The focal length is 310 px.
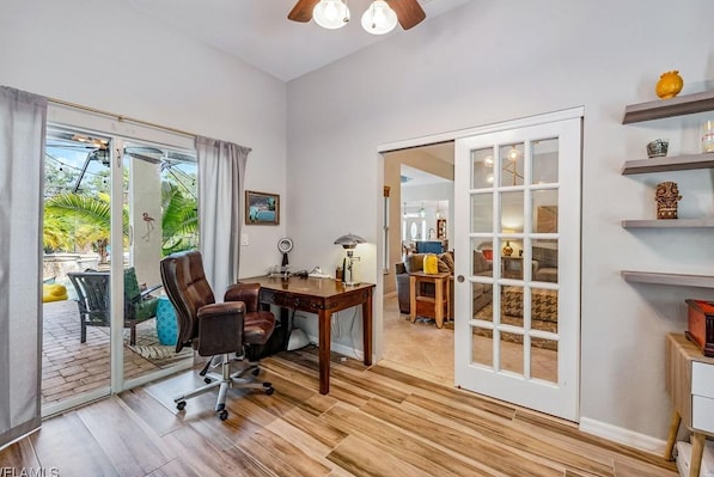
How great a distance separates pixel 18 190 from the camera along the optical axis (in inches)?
76.4

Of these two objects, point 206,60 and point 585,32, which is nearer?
point 585,32

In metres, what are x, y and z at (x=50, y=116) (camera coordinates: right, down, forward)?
(-2.12, -0.85, 2.11)

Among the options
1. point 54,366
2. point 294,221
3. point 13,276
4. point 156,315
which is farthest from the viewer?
point 294,221

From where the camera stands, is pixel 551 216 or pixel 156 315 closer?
pixel 551 216

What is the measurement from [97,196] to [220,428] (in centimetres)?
202

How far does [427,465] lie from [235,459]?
3.63ft

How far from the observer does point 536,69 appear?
7.07ft

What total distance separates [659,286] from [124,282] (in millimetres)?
3804

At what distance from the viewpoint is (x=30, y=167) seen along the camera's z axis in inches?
77.9

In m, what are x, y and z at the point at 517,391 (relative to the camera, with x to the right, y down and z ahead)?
(1.20, 1.14, 2.31)

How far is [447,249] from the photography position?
8594mm

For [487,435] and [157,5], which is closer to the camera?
[487,435]

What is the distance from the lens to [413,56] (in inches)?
108

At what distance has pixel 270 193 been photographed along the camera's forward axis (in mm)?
3611

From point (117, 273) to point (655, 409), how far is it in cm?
386

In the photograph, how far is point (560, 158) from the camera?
2074mm

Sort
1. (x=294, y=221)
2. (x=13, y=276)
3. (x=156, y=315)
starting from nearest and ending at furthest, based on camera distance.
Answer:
(x=13, y=276) → (x=156, y=315) → (x=294, y=221)

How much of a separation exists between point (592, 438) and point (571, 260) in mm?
1129

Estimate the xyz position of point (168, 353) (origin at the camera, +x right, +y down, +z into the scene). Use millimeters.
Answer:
(-1777, 1077, 2907)

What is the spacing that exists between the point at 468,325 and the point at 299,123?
2.85 meters

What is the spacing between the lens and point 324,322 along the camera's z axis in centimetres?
249

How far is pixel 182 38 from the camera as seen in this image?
2.80 m
